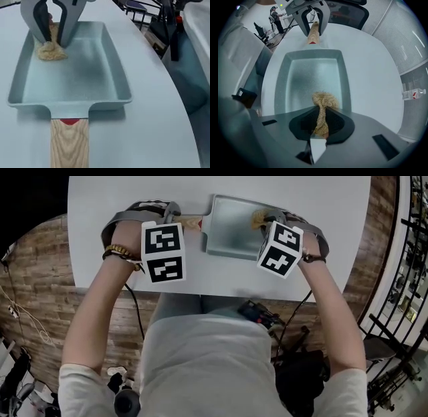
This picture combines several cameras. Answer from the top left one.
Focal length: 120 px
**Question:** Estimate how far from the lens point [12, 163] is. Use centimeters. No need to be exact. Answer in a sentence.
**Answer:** Point [12, 163] appears at a camera distance of 9 centimeters.

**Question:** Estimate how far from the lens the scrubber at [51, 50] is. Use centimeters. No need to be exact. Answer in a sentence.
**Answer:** The scrubber at [51, 50] appears at a camera distance of 20 centimeters.

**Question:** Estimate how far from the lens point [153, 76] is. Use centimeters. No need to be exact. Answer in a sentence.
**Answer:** Point [153, 76] appears at a camera distance of 25 centimeters.

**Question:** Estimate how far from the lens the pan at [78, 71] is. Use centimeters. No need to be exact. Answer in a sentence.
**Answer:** The pan at [78, 71] appears at a camera distance of 20 centimeters.

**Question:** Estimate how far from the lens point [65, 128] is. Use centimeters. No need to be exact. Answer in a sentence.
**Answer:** Point [65, 128] appears at a camera distance of 10 centimeters.

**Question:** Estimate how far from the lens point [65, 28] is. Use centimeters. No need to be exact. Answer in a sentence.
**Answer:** Point [65, 28] appears at a camera distance of 19 centimeters.

